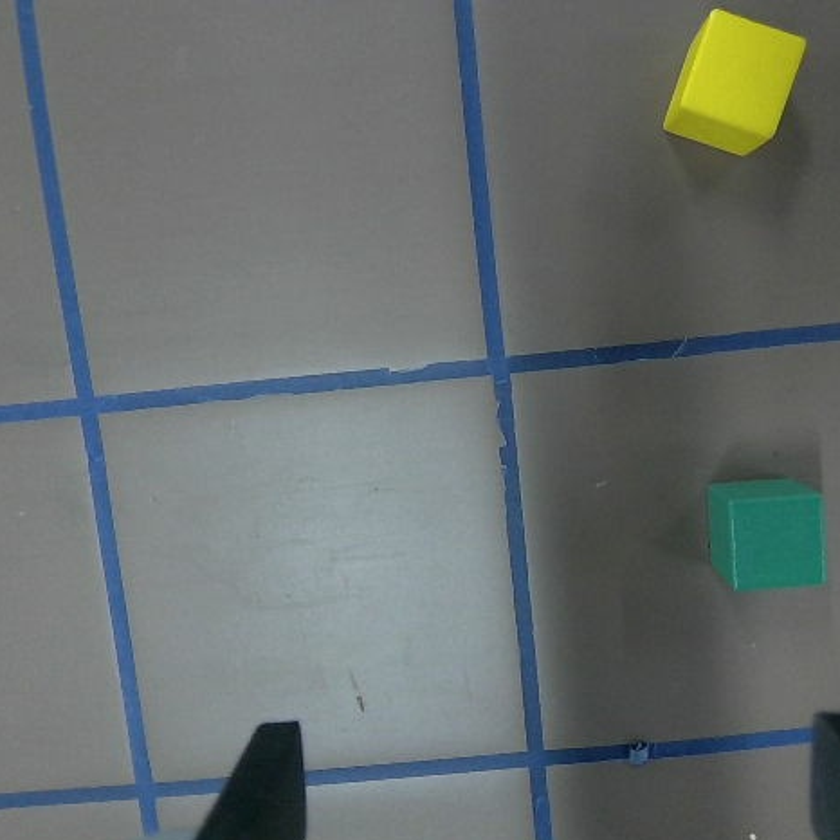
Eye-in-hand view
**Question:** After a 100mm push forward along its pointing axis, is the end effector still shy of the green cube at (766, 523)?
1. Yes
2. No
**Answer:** 1

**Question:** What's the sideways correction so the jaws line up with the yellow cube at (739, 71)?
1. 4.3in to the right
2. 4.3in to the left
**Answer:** 1

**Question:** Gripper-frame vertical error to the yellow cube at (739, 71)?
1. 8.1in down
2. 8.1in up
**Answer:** 2

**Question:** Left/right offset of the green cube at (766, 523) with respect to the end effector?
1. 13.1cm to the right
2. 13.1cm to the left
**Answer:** 1

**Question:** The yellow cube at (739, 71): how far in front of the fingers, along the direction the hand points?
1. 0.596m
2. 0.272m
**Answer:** 2

